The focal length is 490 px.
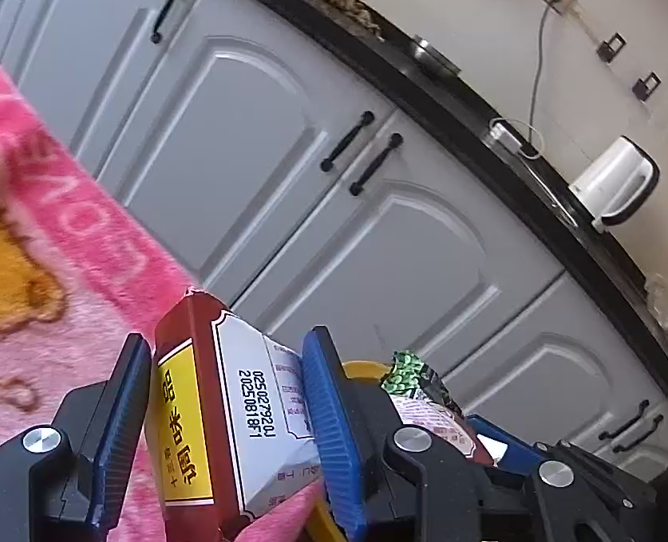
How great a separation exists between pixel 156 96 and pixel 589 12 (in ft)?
3.656

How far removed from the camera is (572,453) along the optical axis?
0.243 meters

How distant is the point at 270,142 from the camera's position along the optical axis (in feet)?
2.696

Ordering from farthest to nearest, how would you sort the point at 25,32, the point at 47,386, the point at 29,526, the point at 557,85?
the point at 557,85 → the point at 25,32 → the point at 47,386 → the point at 29,526

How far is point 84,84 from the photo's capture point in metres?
0.859

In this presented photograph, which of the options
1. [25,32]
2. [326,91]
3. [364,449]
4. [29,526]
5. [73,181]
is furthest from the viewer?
[25,32]

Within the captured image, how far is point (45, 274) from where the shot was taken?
27.6cm

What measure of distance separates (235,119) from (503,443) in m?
0.729

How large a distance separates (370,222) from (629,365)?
0.582 metres

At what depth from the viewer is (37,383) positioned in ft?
0.739

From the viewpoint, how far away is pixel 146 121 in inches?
33.82

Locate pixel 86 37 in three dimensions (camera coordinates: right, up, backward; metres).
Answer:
(-0.479, 0.471, -0.813)

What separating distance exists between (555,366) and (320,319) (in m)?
0.465

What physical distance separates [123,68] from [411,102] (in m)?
0.549

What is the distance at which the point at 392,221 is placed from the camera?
82.4 cm

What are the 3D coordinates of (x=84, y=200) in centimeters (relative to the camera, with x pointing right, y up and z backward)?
(-19.2, 5.4, -34.2)

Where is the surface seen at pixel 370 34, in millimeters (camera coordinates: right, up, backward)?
(104, 533, -1035)

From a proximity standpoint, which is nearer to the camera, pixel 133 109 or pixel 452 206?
pixel 452 206

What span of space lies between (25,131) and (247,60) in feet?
1.710

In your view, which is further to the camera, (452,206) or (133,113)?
(133,113)

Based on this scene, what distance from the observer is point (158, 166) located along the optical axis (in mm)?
894

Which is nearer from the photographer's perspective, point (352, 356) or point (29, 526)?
point (29, 526)

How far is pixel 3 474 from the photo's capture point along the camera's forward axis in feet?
0.197
